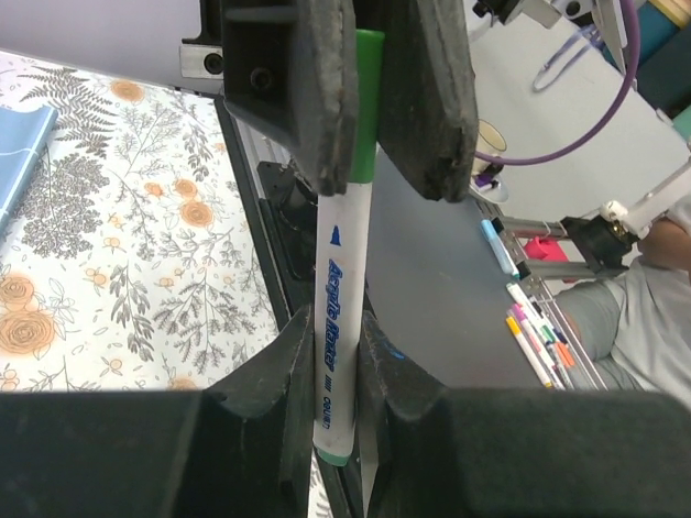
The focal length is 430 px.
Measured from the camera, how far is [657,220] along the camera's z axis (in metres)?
1.023

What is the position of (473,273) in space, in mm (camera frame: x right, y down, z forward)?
(225, 25, 761)

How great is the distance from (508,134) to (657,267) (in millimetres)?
1661

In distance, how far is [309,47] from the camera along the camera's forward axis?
0.084m

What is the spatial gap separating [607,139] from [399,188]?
5.780 ft

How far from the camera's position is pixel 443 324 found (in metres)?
0.640

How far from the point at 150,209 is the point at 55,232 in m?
0.100

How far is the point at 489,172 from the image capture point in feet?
3.071

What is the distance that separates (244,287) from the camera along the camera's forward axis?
0.494 metres

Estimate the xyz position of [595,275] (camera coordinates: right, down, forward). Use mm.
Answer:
(575, 38, 992)

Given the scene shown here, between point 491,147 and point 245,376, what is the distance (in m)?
0.899

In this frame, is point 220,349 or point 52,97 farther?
point 52,97

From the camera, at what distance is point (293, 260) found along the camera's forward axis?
545mm

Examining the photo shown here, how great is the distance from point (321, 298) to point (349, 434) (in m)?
0.043

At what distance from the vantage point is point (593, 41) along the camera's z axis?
6.997 ft

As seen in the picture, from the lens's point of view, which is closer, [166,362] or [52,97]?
[166,362]

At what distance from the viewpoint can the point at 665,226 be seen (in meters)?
1.004

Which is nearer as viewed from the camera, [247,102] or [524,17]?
[247,102]

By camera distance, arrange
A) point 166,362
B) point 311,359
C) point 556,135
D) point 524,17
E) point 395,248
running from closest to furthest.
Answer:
point 311,359
point 166,362
point 395,248
point 556,135
point 524,17

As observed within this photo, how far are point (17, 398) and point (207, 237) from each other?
0.496 meters

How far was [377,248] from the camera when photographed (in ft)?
2.174

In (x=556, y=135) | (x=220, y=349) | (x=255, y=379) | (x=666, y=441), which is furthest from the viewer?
(x=556, y=135)

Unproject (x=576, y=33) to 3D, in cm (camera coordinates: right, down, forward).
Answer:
(116.8, -114.2, 218.9)
